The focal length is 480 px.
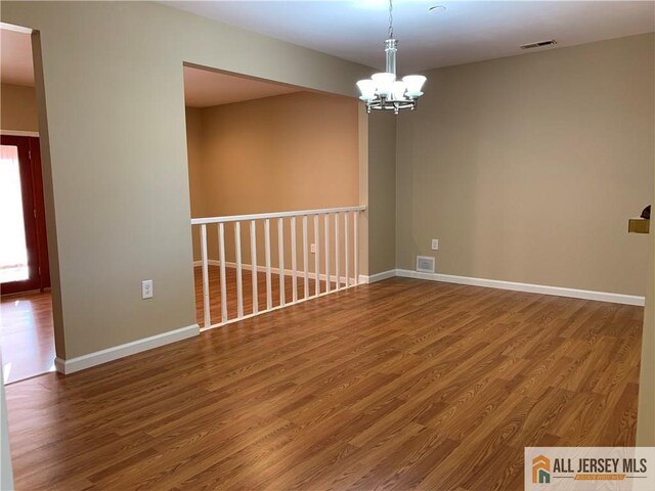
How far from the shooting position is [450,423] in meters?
2.25

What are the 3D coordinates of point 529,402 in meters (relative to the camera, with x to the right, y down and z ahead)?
(1.03, 0.80, 2.45)

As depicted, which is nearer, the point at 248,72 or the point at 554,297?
the point at 248,72

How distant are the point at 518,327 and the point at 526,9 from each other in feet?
7.56

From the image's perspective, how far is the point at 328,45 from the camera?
4211 mm

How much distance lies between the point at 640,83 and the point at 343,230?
315 cm

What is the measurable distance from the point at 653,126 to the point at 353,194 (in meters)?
2.93

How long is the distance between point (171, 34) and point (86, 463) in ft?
8.80

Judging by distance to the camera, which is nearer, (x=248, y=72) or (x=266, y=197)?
(x=248, y=72)

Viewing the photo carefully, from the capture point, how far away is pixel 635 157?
4141 mm

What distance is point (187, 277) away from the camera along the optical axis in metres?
3.53

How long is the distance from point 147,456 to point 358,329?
1.97 meters

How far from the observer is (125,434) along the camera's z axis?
7.18 ft

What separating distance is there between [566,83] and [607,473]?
3642 millimetres

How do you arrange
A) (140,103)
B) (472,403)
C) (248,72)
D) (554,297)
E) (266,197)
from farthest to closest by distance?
1. (266,197)
2. (554,297)
3. (248,72)
4. (140,103)
5. (472,403)

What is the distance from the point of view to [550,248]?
466cm

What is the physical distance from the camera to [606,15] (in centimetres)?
354

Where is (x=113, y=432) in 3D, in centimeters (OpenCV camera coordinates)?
(-98, 86, 221)

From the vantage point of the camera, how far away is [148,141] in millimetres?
3221

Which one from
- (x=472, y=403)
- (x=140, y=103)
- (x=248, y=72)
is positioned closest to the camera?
(x=472, y=403)

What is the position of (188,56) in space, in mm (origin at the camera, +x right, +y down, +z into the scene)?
(-976, -1329, 3385)

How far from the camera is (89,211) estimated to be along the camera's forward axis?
2.94m

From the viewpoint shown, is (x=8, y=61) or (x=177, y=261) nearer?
(x=177, y=261)
